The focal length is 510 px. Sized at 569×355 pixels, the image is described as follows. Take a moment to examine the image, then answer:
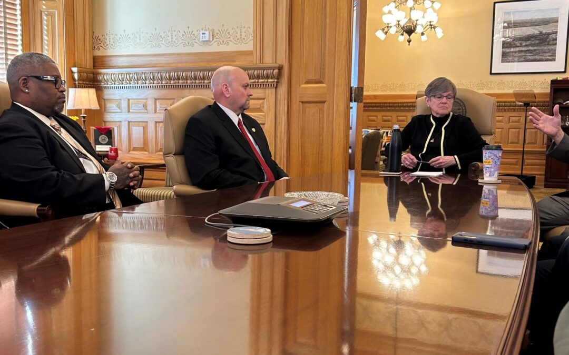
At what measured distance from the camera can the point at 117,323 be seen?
507 mm

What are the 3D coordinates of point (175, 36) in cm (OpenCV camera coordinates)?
(-101, -130, 469)

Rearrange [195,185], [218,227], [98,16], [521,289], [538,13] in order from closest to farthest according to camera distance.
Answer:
[521,289] → [218,227] → [195,185] → [98,16] → [538,13]

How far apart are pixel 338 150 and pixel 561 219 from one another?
2.25 meters

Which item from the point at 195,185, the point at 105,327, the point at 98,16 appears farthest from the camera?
the point at 98,16

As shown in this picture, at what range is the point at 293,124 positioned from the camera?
434 cm

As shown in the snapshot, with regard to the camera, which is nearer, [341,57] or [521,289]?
[521,289]

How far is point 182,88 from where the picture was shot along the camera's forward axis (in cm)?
473

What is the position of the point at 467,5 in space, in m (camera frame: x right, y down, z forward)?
(2.87, -2.71, 8.02)

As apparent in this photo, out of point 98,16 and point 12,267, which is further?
point 98,16

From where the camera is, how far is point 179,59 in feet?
15.4

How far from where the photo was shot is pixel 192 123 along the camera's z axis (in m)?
2.54

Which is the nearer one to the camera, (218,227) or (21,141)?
(218,227)

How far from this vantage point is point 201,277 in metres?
0.67

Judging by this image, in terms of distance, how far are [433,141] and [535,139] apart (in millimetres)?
5188

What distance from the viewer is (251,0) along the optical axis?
4426mm

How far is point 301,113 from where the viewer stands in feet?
14.2

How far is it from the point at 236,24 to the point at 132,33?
1059 millimetres

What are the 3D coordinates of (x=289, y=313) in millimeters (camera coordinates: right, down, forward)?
(5, 147, 549)

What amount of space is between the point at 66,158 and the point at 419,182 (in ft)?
4.78

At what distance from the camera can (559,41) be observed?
7570 mm

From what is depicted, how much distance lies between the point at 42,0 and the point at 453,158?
412 cm

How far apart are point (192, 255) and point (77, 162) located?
1.58 meters
